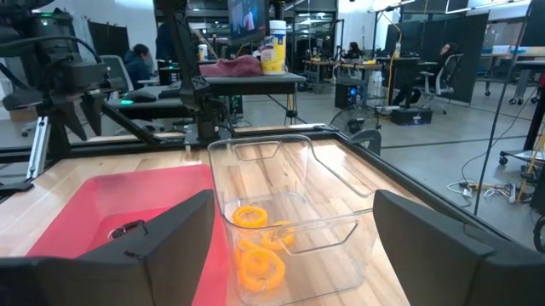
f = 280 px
1. farther from camera: the point at (329, 85) or the point at (307, 236)?
1. the point at (329, 85)
2. the point at (307, 236)
1
2. distance the point at (119, 176) and the point at (392, 115)
1. 4426 millimeters
2. 8682 millimeters
1
3. When you look at this photo, can you tell me which of the two, the point at (329, 195) or the point at (392, 115), is positioned farther away from the camera that took it?
1. the point at (392, 115)
2. the point at (329, 195)
1
4. Please tell me the depth of the point at (119, 176) as seen from the camera.
1. 420 millimeters
2. 198 millimeters
1
